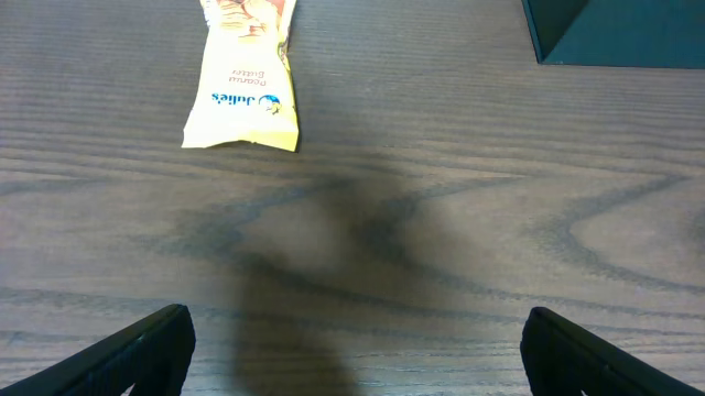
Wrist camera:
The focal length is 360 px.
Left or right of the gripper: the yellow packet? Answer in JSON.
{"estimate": "left"}

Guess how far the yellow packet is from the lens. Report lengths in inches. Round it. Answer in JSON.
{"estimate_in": 8}

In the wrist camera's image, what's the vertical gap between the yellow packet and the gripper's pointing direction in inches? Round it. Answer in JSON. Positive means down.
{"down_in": -1}

